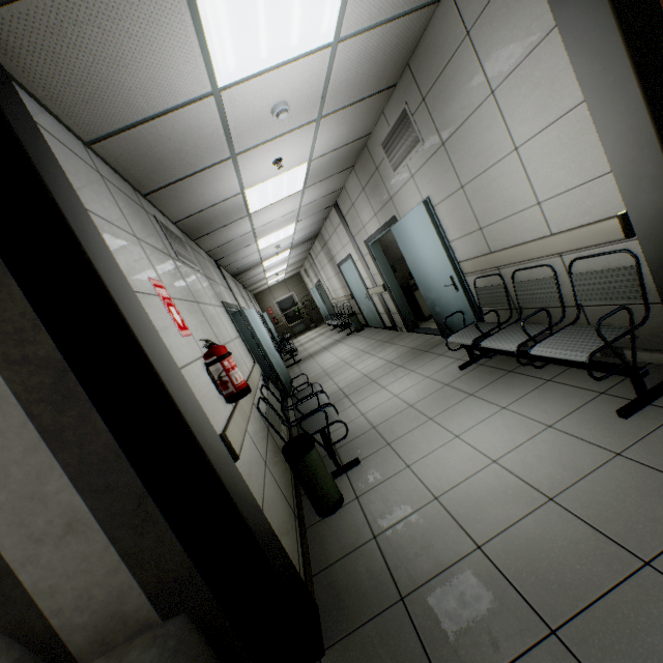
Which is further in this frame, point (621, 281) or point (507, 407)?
point (507, 407)

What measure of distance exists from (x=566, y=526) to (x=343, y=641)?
4.23 feet

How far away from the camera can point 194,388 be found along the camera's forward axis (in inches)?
76.0

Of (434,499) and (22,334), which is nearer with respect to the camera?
(22,334)

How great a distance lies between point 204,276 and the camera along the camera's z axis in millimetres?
4625

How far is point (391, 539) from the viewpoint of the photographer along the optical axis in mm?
2176

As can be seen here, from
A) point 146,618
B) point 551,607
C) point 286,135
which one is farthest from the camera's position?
point 286,135

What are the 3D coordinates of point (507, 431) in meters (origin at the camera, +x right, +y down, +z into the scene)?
(1.39, 0.79, 2.62)

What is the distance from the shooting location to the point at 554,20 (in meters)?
2.04

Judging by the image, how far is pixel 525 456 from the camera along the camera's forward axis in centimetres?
229

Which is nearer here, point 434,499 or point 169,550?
point 169,550

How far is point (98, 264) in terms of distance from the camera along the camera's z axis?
1.48 m

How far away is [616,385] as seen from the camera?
2506mm

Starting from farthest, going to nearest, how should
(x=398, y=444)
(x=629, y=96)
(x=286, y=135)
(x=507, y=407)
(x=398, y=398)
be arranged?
(x=398, y=398), (x=286, y=135), (x=398, y=444), (x=507, y=407), (x=629, y=96)

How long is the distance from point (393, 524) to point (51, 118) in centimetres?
333

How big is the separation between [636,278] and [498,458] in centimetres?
155

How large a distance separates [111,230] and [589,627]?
2.98 metres

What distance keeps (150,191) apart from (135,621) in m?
3.36

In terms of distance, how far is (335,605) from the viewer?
192cm

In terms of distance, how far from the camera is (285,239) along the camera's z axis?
28.5 ft

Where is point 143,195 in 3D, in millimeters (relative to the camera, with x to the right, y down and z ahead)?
(-1878, -1360, 3311)

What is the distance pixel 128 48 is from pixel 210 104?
0.77 m

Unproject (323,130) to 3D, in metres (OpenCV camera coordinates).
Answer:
(-0.09, -2.34, 3.85)
